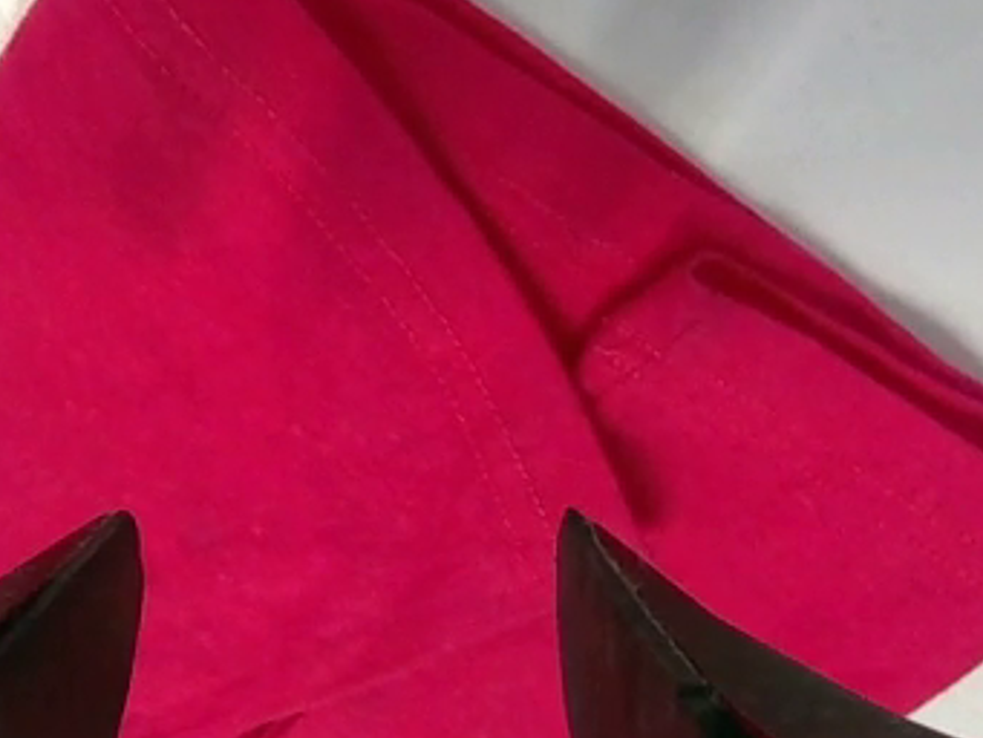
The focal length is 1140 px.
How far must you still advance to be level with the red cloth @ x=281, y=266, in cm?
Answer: approx. 5.2 centimeters
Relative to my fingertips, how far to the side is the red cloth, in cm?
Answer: 1.2 centimeters left
